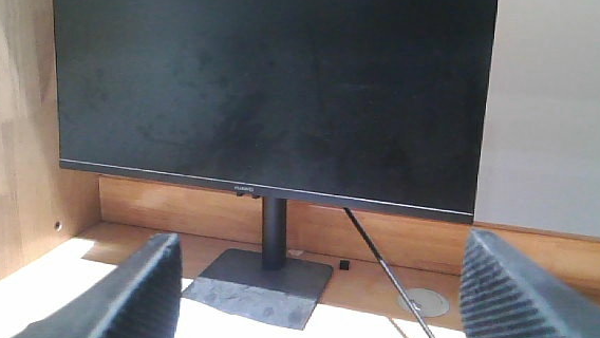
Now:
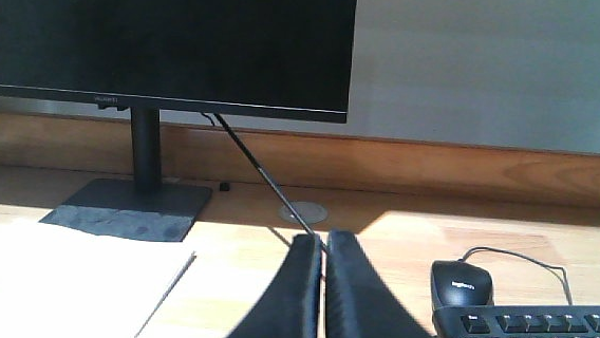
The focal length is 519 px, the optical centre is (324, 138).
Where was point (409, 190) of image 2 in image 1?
hidden
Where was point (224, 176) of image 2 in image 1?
[343, 253]
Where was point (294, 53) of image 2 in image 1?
[420, 153]
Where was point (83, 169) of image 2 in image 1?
[217, 237]
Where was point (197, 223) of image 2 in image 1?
[318, 306]
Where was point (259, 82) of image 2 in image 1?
[385, 180]
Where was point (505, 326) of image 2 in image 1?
out of view
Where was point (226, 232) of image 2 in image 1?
[346, 320]
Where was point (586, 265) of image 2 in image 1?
out of view
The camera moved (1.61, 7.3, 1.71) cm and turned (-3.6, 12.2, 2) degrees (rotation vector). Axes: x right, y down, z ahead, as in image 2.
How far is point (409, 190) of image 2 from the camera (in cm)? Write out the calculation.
Match in image 1: hidden, so can't triangulate
Depth ~ 81.3 cm
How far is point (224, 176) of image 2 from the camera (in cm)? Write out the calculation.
Match in image 1: (343, 253)
Lens distortion: small
With the camera's turn undone = (343, 253) rotated by (3.6, -12.2, -2) degrees = (235, 222)
Disparity in y = 222 - 176 = 46 px
Pixels from centre = 222 - 138 = 84 px
Depth = (focal length * move down - pixels from centre * move ahead) / disparity = (519 * 7.3 - 84 * 1.71) / 46 = (3788.7 - 143.64) / 46 = 3645.06 / 46 = 79.2 cm
